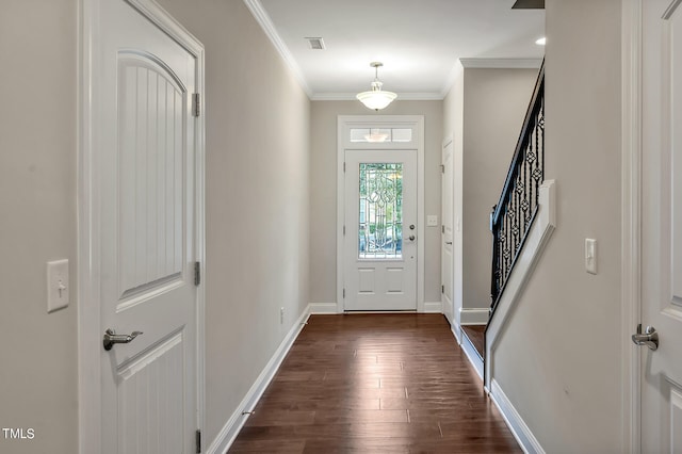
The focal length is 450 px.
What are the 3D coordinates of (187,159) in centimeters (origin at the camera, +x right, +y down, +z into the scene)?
(-63, -28, 184)

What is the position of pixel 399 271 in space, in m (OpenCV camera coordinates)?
(0.71, 0.54, 5.48)

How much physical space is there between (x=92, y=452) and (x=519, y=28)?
3.69 m

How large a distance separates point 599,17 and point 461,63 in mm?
2733

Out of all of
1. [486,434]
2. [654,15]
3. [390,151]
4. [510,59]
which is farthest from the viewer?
[390,151]

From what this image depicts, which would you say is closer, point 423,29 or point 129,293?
point 129,293

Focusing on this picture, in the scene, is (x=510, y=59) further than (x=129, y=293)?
Yes

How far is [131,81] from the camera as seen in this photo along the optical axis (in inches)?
55.0

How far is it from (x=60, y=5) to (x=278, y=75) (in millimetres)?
2723

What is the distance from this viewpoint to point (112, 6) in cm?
128

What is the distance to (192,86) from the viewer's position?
1888 millimetres

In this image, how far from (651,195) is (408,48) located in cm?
294

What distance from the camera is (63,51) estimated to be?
1.09 metres

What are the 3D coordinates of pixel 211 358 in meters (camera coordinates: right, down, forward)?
(-0.62, 0.63, 2.14)

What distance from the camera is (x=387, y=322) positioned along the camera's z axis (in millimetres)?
5039

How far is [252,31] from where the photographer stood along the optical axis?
2.89 m

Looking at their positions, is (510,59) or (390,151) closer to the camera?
(510,59)

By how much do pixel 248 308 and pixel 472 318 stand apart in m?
2.36

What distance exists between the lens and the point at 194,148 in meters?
1.92

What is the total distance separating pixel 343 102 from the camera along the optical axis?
17.9ft

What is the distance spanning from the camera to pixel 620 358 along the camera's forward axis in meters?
1.44

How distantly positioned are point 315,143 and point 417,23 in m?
2.40

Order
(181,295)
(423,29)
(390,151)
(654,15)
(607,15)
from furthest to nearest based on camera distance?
1. (390,151)
2. (423,29)
3. (181,295)
4. (607,15)
5. (654,15)
